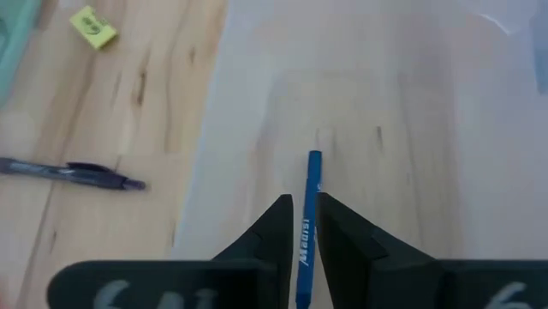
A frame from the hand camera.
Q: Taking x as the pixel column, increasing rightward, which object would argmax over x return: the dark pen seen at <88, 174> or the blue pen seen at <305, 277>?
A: The blue pen
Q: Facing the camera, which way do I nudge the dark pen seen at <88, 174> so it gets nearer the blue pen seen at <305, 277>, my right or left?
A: Left
